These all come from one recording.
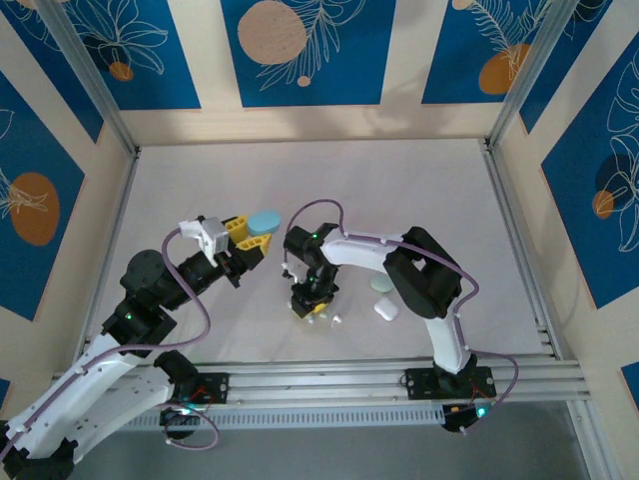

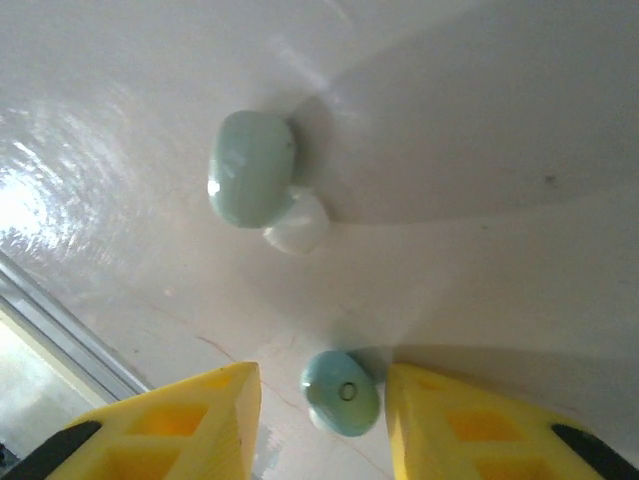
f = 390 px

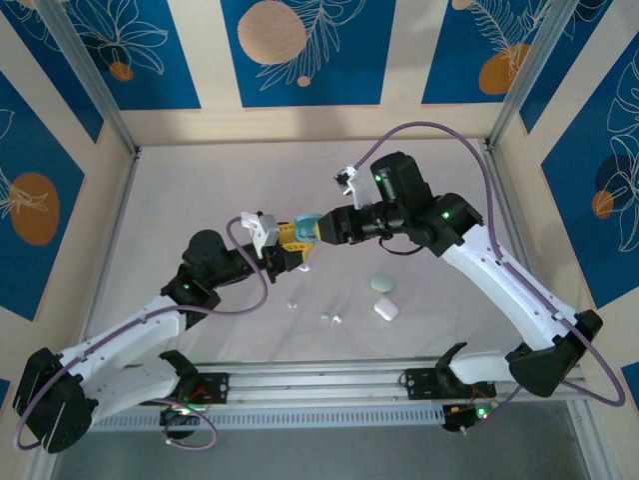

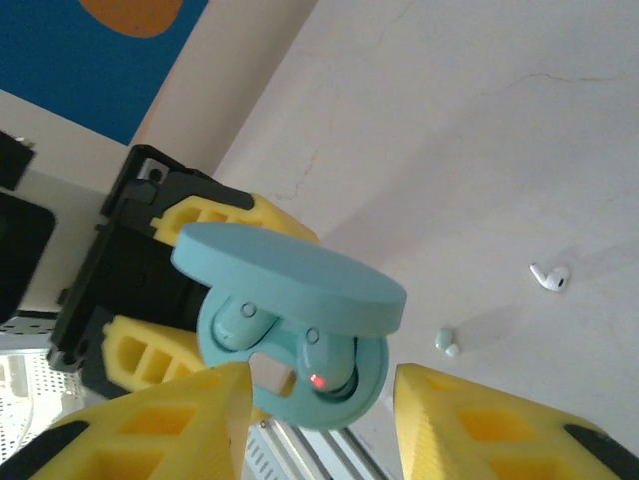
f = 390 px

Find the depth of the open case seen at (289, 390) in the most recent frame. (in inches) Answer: 4.1 inches
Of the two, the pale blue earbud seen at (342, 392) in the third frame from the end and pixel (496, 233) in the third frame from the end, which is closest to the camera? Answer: Pixel (496, 233) in the third frame from the end
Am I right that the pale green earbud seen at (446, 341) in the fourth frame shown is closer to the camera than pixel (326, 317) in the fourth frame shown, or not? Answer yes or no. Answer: No
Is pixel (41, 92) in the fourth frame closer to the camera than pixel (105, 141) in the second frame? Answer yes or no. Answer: No
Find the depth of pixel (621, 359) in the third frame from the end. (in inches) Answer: 2.6 inches
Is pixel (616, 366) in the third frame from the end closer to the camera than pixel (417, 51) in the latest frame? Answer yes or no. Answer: Yes
